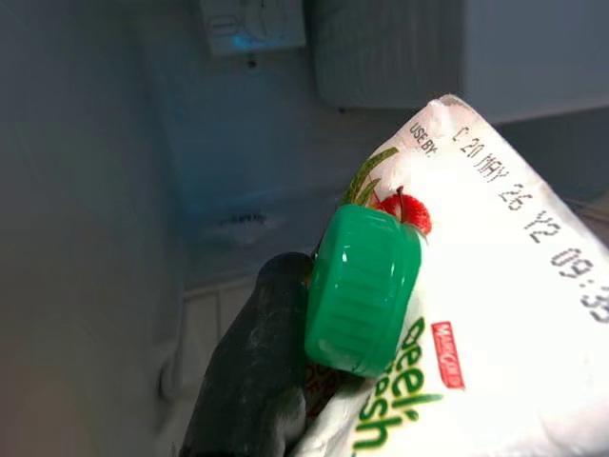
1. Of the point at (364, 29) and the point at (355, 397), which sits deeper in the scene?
point at (364, 29)
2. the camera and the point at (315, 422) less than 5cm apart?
No.
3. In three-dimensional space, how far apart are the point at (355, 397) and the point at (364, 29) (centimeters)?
22.2
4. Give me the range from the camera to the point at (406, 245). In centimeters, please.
6.3
